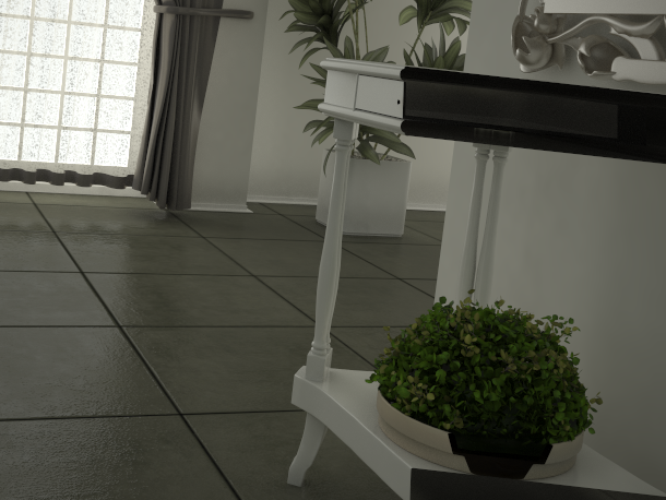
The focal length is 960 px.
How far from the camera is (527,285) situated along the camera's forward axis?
81.8 inches

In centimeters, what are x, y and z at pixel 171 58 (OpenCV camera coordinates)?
(-69, -82, 407)

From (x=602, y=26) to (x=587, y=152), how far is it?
0.41 m

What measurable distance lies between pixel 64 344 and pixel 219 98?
7.52 ft

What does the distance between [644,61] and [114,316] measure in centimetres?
166

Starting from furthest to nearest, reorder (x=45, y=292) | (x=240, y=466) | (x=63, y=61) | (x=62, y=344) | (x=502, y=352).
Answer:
(x=63, y=61)
(x=45, y=292)
(x=62, y=344)
(x=240, y=466)
(x=502, y=352)

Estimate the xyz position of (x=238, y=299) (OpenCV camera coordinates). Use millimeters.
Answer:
(-303, 158, 3116)

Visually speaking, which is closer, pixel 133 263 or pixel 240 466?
pixel 240 466

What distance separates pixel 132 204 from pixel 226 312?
1744 millimetres

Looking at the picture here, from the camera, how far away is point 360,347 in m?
2.79

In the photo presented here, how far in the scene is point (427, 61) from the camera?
178 inches

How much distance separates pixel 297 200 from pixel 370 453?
3.60 m

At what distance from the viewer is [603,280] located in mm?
1872

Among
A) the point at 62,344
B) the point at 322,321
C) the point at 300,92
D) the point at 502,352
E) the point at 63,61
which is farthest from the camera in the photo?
the point at 300,92

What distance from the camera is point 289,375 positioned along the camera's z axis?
2.48 m

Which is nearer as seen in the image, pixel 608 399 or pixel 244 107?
pixel 608 399

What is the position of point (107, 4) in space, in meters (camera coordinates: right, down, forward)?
(-1.00, -1.08, 4.12)

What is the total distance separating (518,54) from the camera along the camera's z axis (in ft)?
6.44

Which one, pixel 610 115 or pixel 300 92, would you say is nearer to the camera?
pixel 610 115

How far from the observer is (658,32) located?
1736 mm

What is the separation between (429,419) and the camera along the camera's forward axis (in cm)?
154

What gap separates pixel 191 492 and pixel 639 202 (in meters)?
0.96

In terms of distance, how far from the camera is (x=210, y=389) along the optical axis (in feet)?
7.57
